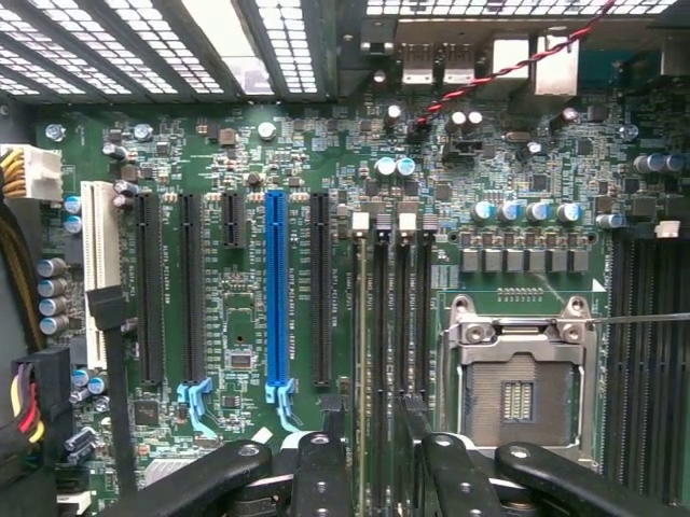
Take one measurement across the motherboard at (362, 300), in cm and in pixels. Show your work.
Real size ≈ 26.7 cm
Endpoints: (53, 305), (609, 297)
Size in pixels = √((609 − 53)² + (305 − 297)²) = 556 px
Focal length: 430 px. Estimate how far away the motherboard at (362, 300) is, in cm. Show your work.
Distance = focal length × real size ÷ size in pixels = 430 × 26.7 ÷ 556 = 20.6 cm
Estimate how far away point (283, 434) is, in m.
0.209
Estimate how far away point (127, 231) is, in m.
0.202
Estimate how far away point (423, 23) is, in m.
0.163
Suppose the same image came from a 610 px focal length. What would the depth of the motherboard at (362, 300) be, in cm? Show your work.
Distance = focal length × real size ÷ size in pixels = 610 × 26.7 ÷ 556 = 29.3 cm
